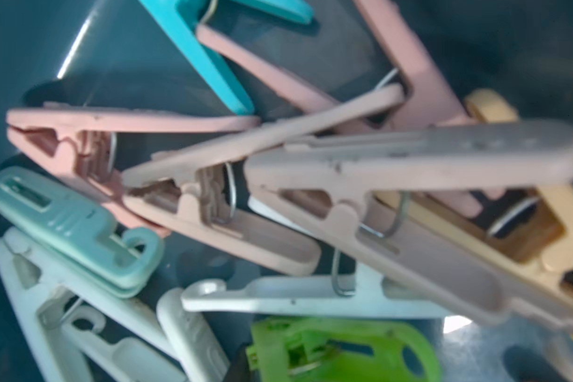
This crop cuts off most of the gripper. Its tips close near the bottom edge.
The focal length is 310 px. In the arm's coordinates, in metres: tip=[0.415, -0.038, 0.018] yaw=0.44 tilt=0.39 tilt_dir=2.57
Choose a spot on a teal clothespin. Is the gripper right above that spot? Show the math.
Teal clothespin: at (55, 214)
Spot straight below the gripper: (276, 360)
Offset right in the image: about -0.060 m
Offset up in the image: about 0.042 m
Image right, in the arm's axes = (cos(yaw), sin(yaw)) = (cos(0.44), sin(0.44)) = (0.905, 0.426)
Image up, in the arm's axes = (-sin(yaw), cos(yaw)) = (-0.426, 0.905)
Move = offset right * image right + offset up * image up = -0.060 * (0.905, 0.426) + 0.042 * (-0.426, 0.905) = (-0.072, 0.012) m
Target = tip + move = (0.415, -0.038) + (-0.072, 0.012) = (0.343, -0.026) m
Distance to move = sqrt((-0.072)^2 + 0.012^2) = 0.073 m
Lined up (within 0.02 m)? 0.073 >= 0.02, so no
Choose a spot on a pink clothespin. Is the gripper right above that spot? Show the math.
Pink clothespin: at (65, 135)
Spot straight below the gripper: (276, 360)
Offset right in the image: about -0.056 m
Offset up in the image: about 0.063 m
Image right, in the arm's axes = (cos(yaw), sin(yaw)) = (cos(0.44), sin(0.44)) = (0.905, 0.426)
Image up, in the arm's axes = (-sin(yaw), cos(yaw)) = (-0.426, 0.905)
Move = offset right * image right + offset up * image up = -0.056 * (0.905, 0.426) + 0.063 * (-0.426, 0.905) = (-0.078, 0.033) m
Target = tip + move = (0.415, -0.038) + (-0.078, 0.033) = (0.337, -0.005) m
Distance to move = sqrt((-0.078)^2 + 0.033^2) = 0.085 m
Lined up (within 0.02 m)? 0.085 >= 0.02, so no
